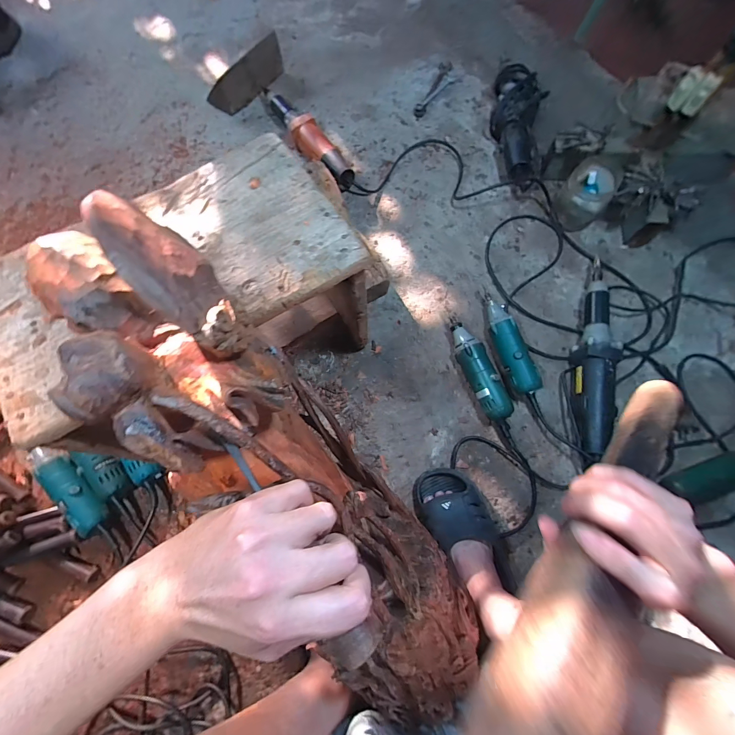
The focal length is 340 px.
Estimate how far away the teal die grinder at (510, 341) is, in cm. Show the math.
Opposite edges: (487, 298), (533, 394)
Real span parallel to the image plane ~ 20.6 cm
Span in the image = sqrt((533 - 487)**2 + (394 - 298)**2) = 106 px
Distance = focal length * real span / span in the image = 340 * 20.6 / 106 = 66.1 cm
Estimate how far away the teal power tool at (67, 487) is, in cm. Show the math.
Opposite edges: (35, 448), (96, 529)
Real span parallel to the image plane ~ 16.9 cm
Span in the image = sqrt((96 - 35)**2 + (529 - 448)**2) = 101 px
Distance = focal length * real span / span in the image = 340 * 16.9 / 101 = 56.9 cm
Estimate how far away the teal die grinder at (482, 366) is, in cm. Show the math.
Opposite edges: (454, 322), (503, 421)
Real span parallel to the image plane ~ 21.2 cm
Span in the image = sqrt((503 - 454)**2 + (421 - 322)**2) = 110 px
Distance = focal length * real span / span in the image = 340 * 21.2 / 110 = 65.5 cm
